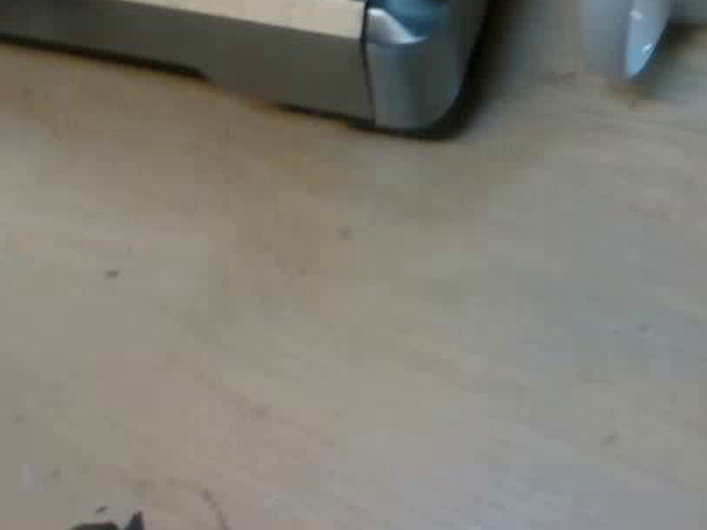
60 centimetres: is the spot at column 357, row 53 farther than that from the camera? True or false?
false

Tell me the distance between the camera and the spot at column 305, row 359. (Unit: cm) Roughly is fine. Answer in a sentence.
Measured from the camera, the spot at column 305, row 359 is 35 centimetres away.

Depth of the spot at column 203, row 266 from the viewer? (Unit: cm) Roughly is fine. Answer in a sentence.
From the lens, the spot at column 203, row 266 is about 37 centimetres away.

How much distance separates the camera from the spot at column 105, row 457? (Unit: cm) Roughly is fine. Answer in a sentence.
The depth of the spot at column 105, row 457 is 36 centimetres.

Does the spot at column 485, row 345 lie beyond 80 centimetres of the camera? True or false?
false

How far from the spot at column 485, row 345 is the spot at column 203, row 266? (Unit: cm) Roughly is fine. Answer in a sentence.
A string stretched from the spot at column 203, row 266 to the spot at column 485, row 345 would measure 10 centimetres.

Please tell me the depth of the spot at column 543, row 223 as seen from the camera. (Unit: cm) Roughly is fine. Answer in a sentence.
By my estimate, the spot at column 543, row 223 is 35 centimetres from the camera.

